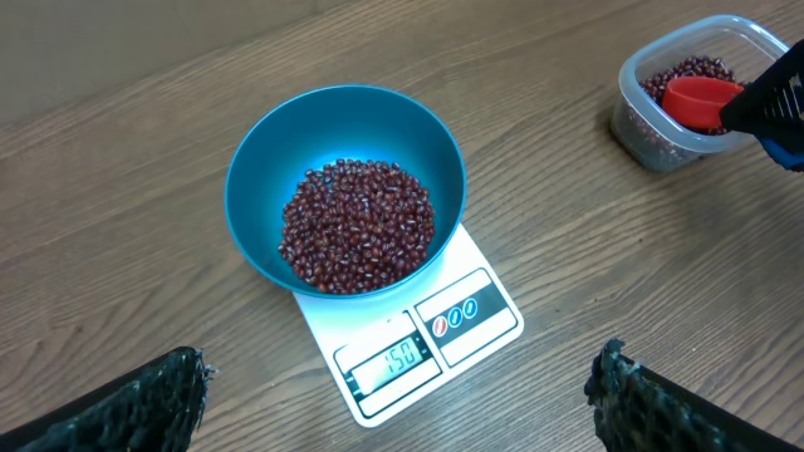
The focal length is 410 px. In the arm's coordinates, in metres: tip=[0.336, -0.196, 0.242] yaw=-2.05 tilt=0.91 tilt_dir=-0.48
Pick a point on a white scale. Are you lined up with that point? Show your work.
White scale: pixel (478, 315)
Where the gripper would land, going straight down: (399, 407)
Gap right in the picture ≈ 0.062 m
Gap up in the picture ≈ 0.069 m
Picture right, in the arm's axes = (cos(yaw), sin(yaw)) = (cos(-2.05), sin(-2.05)) = (-0.461, -0.887)
Picture up, in the arm's axes = (-sin(yaw), cos(yaw)) = (0.887, -0.461)
Move = gap right · picture right + gap up · picture up = 0.062 · (-0.461, -0.887) + 0.069 · (0.887, -0.461) = (0.033, -0.087) m
Target = tip + move = (0.336, -0.196) + (0.033, -0.087) = (0.369, -0.283) m
Length of the move = √(0.033² + (-0.087)²) = 0.093 m
Lined up (within 0.02 m)? 0.093 ≥ 0.02, so no
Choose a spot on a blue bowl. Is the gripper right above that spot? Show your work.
Blue bowl: pixel (258, 170)
Where the gripper would land, going straight down: (399, 407)
Gap right in the picture ≈ -0.109 m
Gap up in the picture ≈ 0.163 m
Picture right, in the arm's axes = (cos(yaw), sin(yaw)) = (cos(-2.05), sin(-2.05)) = (-0.461, -0.887)
Picture up, in the arm's axes = (-sin(yaw), cos(yaw)) = (0.887, -0.461)
Move = gap right · picture right + gap up · picture up = -0.109 · (-0.461, -0.887) + 0.163 · (0.887, -0.461) = (0.195, 0.022) m
Target = tip + move = (0.336, -0.196) + (0.195, 0.022) = (0.531, -0.174) m
Length of the move = √(0.195² + 0.022²) = 0.196 m
Lined up (within 0.02 m)? 0.196 ≥ 0.02, so no
